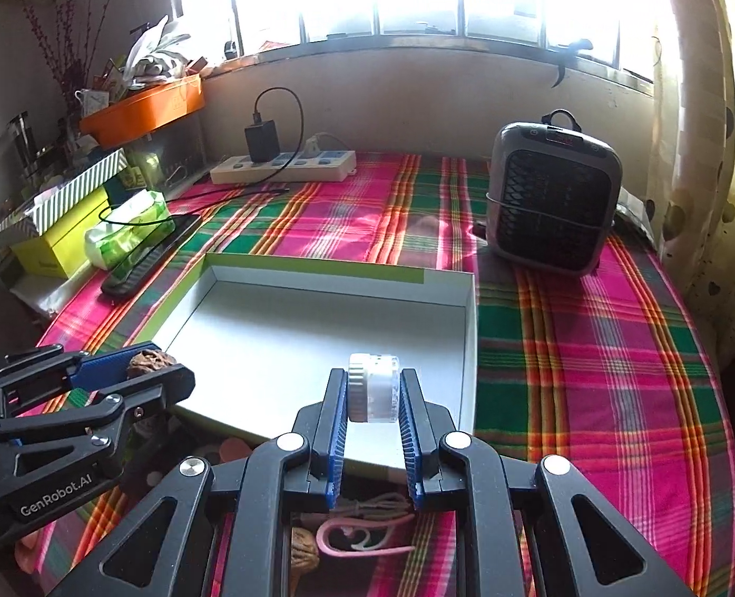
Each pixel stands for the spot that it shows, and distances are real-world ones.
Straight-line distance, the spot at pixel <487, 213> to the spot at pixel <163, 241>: 39.3 cm.
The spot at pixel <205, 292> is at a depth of 28.3 cm.
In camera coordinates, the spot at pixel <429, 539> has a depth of 13.5 cm.
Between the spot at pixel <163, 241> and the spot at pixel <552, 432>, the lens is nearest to the spot at pixel <552, 432>.
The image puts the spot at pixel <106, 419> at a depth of 8.7 cm.
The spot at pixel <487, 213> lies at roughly 28.1 cm from the camera.
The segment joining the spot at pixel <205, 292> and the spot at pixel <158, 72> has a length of 44.1 cm.
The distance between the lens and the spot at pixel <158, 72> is 36.7 cm.
